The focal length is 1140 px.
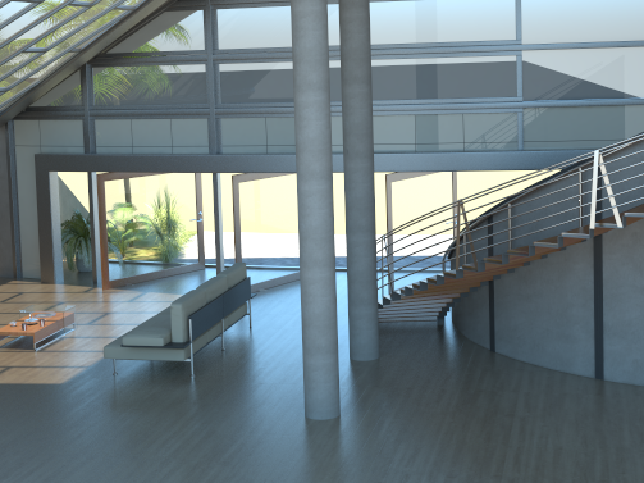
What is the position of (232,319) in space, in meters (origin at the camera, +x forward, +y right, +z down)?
(15.66, -1.22, 1.06)

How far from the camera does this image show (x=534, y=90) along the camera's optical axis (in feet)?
57.0

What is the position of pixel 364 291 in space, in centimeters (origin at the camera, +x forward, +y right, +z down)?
(1423, 53, 62)

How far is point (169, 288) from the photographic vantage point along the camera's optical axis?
63.2 feet

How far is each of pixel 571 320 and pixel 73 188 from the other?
24.3 m

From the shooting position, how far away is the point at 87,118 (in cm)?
1945

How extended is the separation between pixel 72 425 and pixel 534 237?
574cm

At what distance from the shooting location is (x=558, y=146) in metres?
17.5

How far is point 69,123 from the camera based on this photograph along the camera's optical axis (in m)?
19.7

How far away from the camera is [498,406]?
12.4 meters

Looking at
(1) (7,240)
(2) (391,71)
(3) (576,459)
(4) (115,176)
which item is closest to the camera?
(3) (576,459)

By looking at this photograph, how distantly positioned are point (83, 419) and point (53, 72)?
796 cm

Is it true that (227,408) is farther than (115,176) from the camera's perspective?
No

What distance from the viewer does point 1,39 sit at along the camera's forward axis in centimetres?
1529

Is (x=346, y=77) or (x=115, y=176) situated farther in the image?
(x=115, y=176)

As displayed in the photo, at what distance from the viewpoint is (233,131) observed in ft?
60.9

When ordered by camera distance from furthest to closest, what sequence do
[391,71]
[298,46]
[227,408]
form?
[391,71] > [227,408] > [298,46]

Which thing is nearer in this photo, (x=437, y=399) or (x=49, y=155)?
(x=437, y=399)

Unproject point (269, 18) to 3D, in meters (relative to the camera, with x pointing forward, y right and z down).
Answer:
(18.07, -0.84, -3.58)

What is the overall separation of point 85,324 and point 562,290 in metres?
7.22

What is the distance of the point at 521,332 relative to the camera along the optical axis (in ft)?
46.0

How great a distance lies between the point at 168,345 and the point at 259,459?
3.07 m

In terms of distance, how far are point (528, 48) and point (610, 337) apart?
229 inches
